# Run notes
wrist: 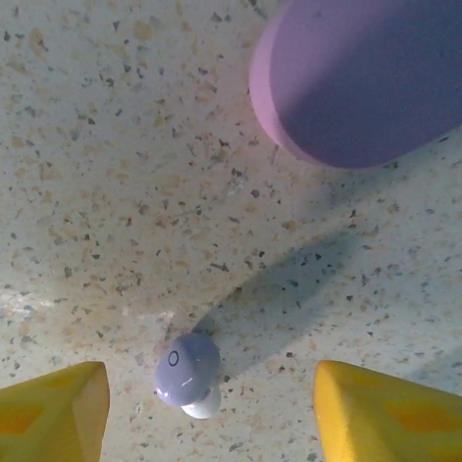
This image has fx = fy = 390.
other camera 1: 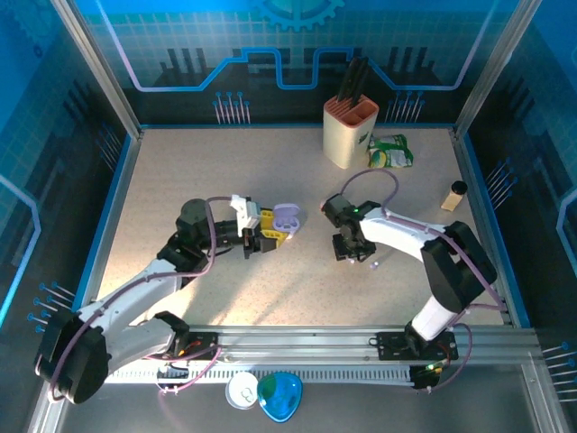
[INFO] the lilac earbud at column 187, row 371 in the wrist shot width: 1.9 centimeters
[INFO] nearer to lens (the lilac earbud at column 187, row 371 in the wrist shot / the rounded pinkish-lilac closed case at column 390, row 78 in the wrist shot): The rounded pinkish-lilac closed case
